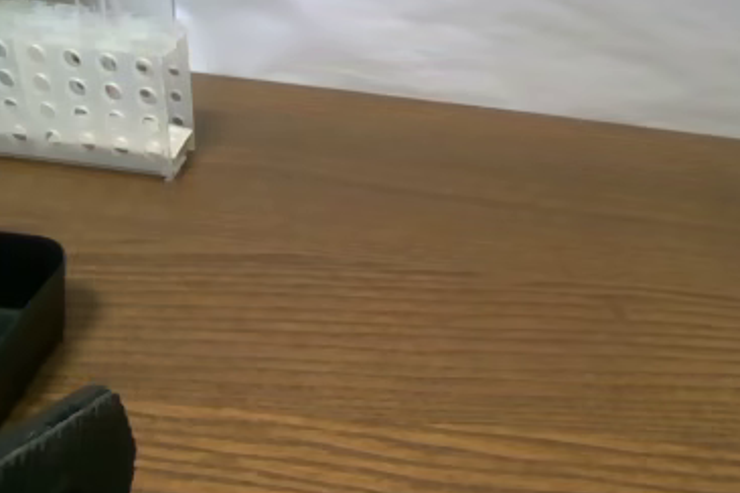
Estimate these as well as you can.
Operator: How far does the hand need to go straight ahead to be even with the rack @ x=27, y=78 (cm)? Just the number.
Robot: 33.2
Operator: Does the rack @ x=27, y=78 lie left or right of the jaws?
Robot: left
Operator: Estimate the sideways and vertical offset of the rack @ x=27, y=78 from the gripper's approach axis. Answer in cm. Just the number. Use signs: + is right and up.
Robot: [-27.2, -4.1]
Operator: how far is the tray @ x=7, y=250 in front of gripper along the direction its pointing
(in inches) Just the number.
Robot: 7.7
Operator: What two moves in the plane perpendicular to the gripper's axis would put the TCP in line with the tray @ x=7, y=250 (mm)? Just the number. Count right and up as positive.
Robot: [-216, -87]
